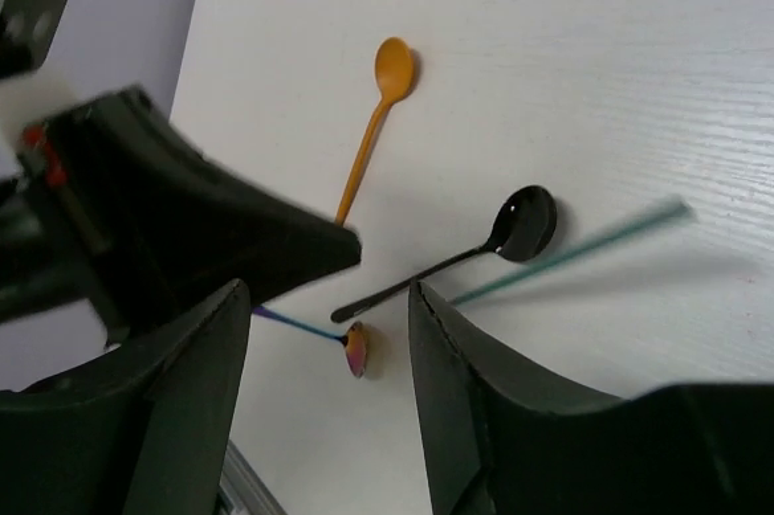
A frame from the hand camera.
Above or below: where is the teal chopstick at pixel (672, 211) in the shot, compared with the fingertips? above
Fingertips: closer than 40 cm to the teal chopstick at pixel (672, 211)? yes
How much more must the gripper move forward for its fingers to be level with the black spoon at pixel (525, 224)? about 0.101 m
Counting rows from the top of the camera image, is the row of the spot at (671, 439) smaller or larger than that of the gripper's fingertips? larger
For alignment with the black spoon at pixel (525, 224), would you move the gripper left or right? right
